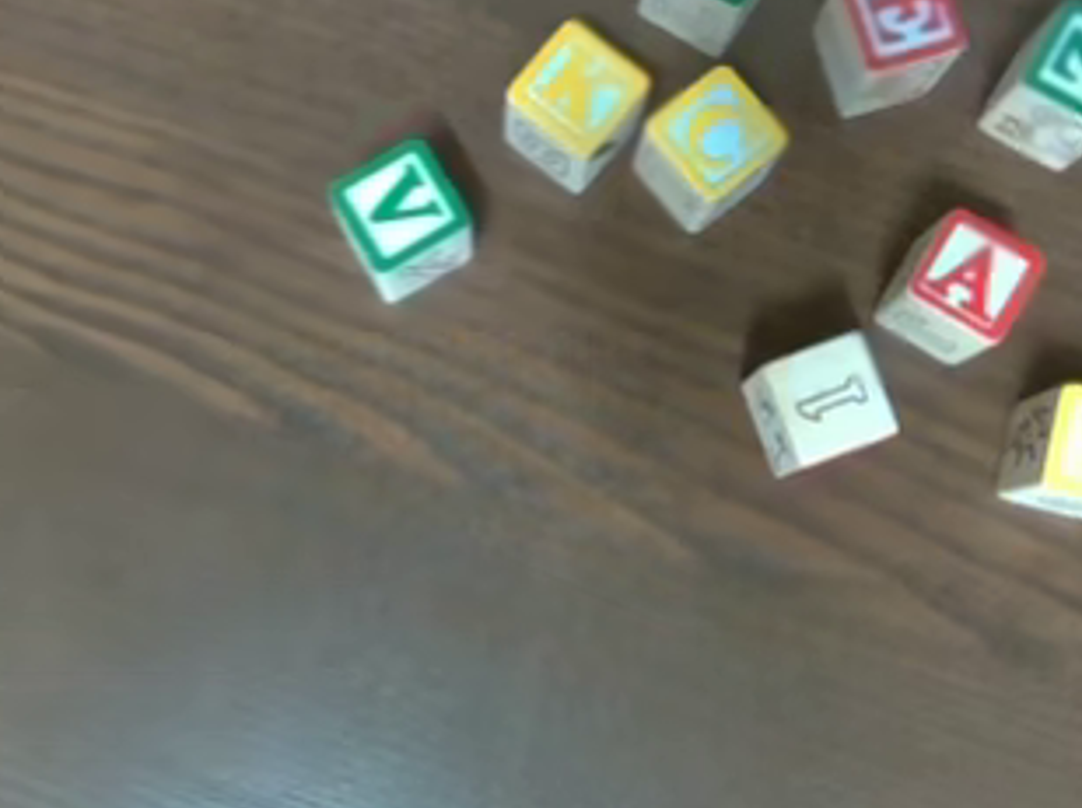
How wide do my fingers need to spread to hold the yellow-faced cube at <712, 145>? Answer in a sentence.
A grasp on the yellow-faced cube at <712, 145> requires a jaw opening of about 3.7 centimetres.
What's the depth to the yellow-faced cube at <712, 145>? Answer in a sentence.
The yellow-faced cube at <712, 145> sits 31.6 centimetres from the camera.
